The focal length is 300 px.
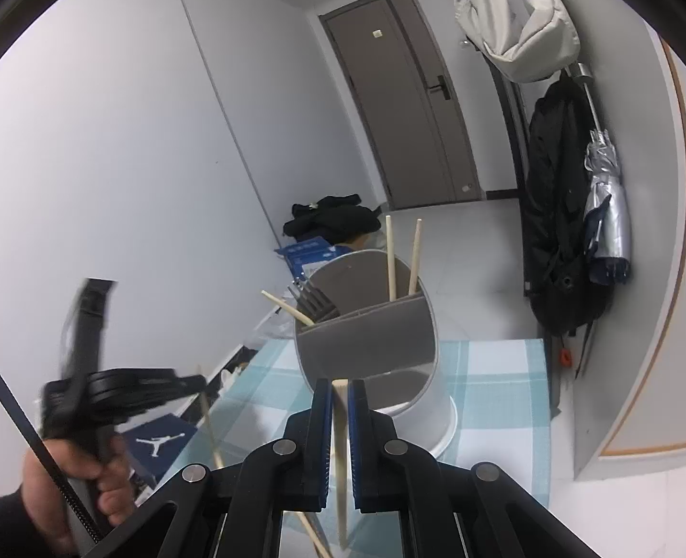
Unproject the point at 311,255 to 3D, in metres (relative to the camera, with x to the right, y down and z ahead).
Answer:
(-0.153, -0.116, 1.443)

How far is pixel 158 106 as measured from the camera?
2.942ft

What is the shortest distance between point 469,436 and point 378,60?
2.651m

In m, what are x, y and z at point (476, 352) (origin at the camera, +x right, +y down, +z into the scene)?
(0.166, 0.088, 0.331)

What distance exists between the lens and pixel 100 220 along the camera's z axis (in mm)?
731

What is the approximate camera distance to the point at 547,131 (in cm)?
32.9

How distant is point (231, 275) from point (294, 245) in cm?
33.5

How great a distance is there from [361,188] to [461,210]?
0.831m

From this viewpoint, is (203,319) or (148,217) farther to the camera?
(203,319)

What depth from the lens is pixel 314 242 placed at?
53.60 inches

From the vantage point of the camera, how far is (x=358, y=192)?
2326 mm

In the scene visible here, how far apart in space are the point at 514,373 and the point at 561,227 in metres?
0.266

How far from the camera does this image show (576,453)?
43.7cm

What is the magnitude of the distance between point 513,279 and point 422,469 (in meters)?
1.299

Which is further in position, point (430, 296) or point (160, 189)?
point (430, 296)

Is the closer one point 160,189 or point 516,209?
point 160,189

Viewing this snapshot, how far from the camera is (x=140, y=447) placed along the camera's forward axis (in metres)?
0.616

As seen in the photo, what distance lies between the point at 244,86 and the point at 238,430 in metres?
1.650

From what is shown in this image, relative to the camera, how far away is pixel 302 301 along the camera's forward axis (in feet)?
0.812

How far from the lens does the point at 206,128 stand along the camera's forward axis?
1117 millimetres

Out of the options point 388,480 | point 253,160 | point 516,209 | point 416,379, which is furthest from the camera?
point 516,209

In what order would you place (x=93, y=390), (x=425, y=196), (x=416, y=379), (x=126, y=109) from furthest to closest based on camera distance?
(x=425, y=196), (x=126, y=109), (x=416, y=379), (x=93, y=390)

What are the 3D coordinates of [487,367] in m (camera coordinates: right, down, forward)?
(0.170, 0.100, 0.305)
